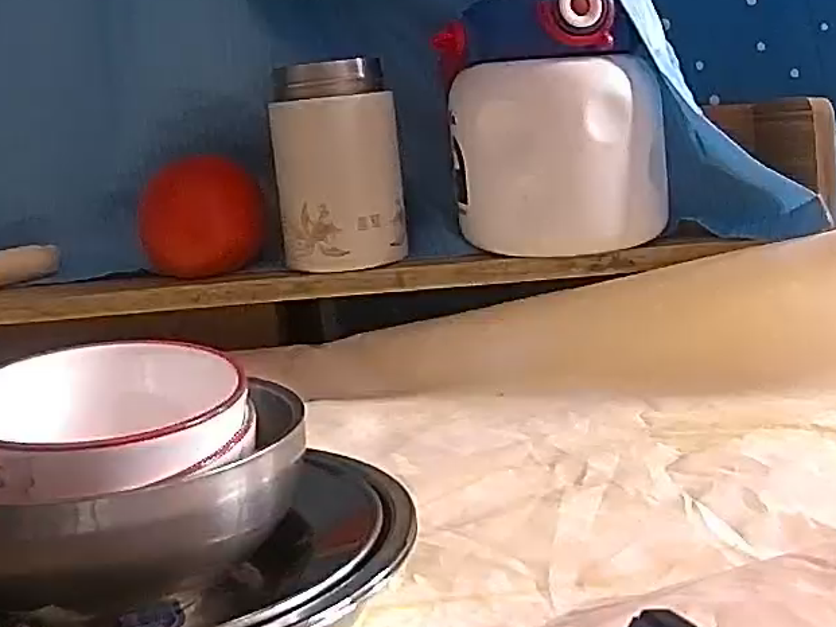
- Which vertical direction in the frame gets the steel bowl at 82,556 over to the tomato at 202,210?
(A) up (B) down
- A
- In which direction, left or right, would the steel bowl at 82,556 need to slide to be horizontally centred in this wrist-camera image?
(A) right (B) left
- A
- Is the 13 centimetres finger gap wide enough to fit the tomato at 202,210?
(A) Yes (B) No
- A
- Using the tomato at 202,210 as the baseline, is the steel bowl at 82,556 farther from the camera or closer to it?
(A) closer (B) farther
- A
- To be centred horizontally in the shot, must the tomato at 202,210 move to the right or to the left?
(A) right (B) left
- A
